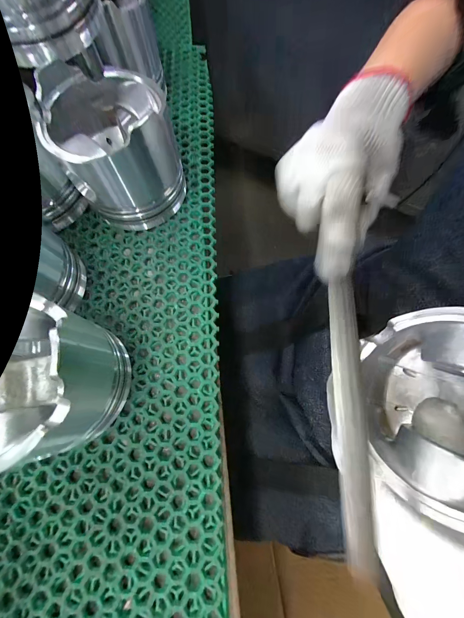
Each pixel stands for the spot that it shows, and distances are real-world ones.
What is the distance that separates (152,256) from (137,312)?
5.4 cm

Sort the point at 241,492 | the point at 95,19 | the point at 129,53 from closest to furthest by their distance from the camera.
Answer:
the point at 95,19, the point at 129,53, the point at 241,492

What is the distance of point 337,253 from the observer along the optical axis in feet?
0.501

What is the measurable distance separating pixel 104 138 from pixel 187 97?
12.5cm

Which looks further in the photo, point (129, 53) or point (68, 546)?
point (129, 53)

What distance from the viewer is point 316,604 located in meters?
0.462

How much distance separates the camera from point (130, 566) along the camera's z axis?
16.1 centimetres

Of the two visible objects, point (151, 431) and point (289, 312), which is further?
point (289, 312)

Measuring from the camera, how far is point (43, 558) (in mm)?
161

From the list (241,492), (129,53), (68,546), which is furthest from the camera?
(241,492)

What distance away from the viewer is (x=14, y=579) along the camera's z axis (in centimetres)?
15.7

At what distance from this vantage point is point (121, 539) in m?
0.165

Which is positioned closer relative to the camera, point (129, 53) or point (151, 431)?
point (151, 431)

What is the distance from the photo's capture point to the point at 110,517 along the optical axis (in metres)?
0.168

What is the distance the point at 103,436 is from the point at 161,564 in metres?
0.089

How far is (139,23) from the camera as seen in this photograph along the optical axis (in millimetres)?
230

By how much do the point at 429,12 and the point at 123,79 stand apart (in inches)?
9.15

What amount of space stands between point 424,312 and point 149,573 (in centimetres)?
22.6

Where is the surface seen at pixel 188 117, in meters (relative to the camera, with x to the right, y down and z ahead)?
(-0.048, -0.213, 0.279)

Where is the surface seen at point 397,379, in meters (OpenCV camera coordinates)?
(0.111, 0.047, 0.168)

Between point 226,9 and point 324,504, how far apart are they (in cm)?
119.1

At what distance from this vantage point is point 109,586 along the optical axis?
157mm

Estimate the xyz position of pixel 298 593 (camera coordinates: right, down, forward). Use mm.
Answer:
(126, 538, 474)
